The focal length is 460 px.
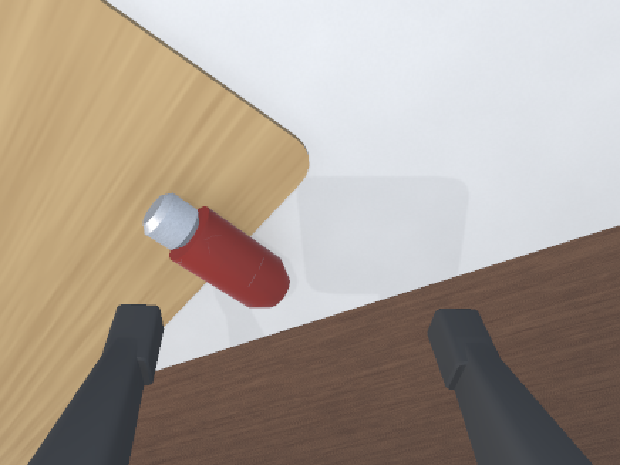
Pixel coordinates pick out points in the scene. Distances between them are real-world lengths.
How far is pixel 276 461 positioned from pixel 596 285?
5.010 feet

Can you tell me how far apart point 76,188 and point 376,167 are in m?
0.10

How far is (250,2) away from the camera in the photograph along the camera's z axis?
11.7 centimetres

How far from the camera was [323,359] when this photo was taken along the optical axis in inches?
67.49

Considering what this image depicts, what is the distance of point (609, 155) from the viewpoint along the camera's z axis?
15.9 centimetres

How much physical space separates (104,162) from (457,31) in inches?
4.33

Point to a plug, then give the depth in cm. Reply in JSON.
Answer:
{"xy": [216, 252], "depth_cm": 14.1}

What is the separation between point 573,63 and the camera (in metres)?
0.14

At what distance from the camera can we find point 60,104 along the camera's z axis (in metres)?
0.12

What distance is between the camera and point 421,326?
1.64 metres

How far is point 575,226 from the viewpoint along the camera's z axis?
0.18 meters

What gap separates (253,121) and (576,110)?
97mm

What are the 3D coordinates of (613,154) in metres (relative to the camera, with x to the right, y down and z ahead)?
(0.096, -0.025, 0.159)

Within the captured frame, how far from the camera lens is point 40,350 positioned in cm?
19.1

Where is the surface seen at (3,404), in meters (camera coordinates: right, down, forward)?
(-0.153, 0.086, 0.214)
